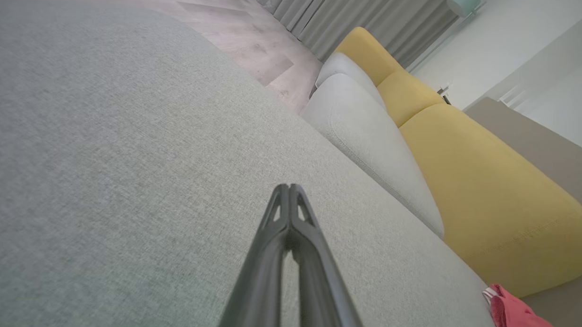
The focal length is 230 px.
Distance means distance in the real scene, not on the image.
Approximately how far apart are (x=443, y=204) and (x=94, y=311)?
104.4 centimetres

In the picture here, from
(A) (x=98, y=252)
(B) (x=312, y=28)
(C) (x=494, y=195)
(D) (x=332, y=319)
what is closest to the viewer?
(D) (x=332, y=319)

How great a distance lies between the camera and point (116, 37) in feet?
0.766

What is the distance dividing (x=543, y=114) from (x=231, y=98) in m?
2.027

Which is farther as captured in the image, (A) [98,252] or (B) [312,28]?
(B) [312,28]

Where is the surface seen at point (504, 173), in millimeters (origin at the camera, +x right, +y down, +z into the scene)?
(746, 36, 787)

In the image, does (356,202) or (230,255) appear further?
(356,202)

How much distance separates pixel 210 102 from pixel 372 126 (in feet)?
2.297

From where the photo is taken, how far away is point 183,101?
0.743ft

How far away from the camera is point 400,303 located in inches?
9.26

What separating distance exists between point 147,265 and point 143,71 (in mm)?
185

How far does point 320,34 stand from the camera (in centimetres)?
325.1

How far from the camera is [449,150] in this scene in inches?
42.27

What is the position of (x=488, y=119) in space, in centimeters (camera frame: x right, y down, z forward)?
(123.9, -28.0, 143.6)

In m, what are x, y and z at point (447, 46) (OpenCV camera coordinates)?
(1.778, -1.330, 2.634)

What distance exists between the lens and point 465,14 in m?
2.469

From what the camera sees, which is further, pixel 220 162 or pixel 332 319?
pixel 220 162

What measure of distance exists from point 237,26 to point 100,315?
6.879 ft

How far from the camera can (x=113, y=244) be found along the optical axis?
0.119 meters

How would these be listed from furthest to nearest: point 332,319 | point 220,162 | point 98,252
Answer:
point 220,162
point 98,252
point 332,319

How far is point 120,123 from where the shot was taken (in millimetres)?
167

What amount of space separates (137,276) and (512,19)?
9.671 feet

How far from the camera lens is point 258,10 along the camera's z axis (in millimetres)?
2809
